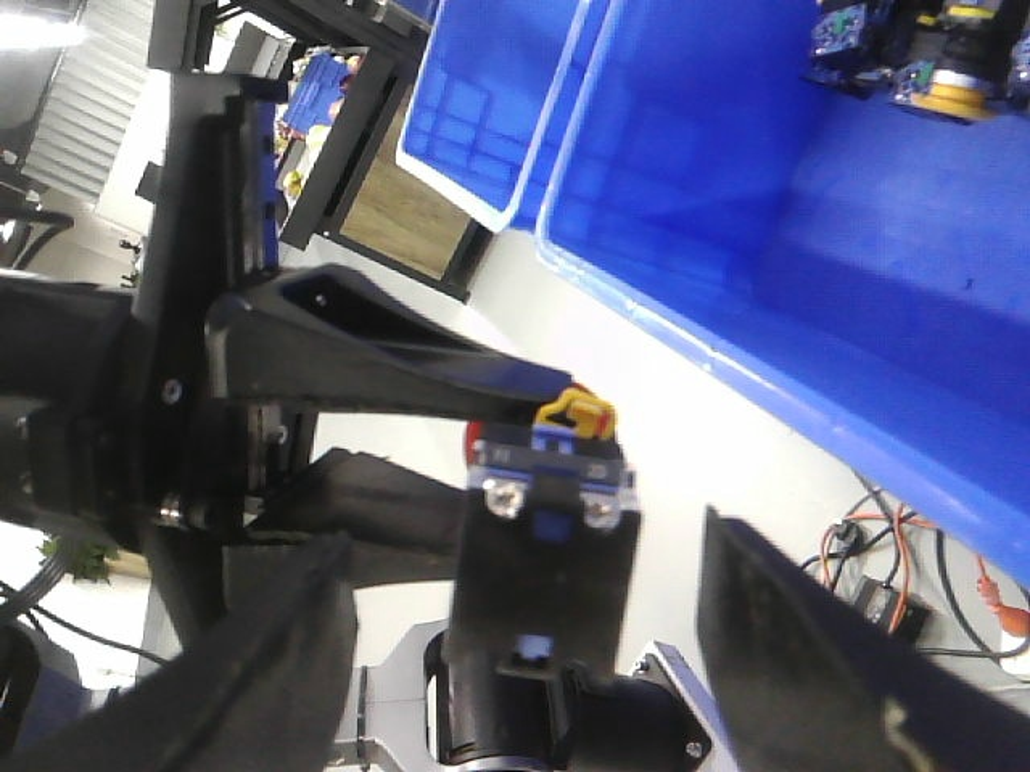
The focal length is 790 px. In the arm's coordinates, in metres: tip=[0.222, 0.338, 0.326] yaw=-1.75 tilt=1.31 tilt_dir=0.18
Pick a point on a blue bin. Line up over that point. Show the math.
Blue bin: pixel (821, 242)
Where the gripper would land: (630, 619)
Offset right in the picture ≈ -0.048 m (as if seen from straight overhead; perspective puts the point's pixel right of the landing spot)
Offset up in the picture ≈ 0.340 m
Picture right, in the arm's axes = (cos(yaw), sin(yaw)) = (cos(-1.75), sin(-1.75)) = (-0.178, -0.984)
Picture up, in the arm's axes = (-sin(yaw), cos(yaw)) = (0.984, -0.178)
Move = offset right × picture right + offset up × picture up = -0.048 × (-0.178, -0.984) + 0.340 × (0.984, -0.178) = (0.343, -0.013) m
Goal = tip + move = (0.222, 0.338) + (0.343, -0.013) = (0.565, 0.325) m
Distance to move = √(0.343² + (-0.013)²) = 0.343 m
Lined up to begin with (within 0.02 m)? 0.343 ≥ 0.02, so no
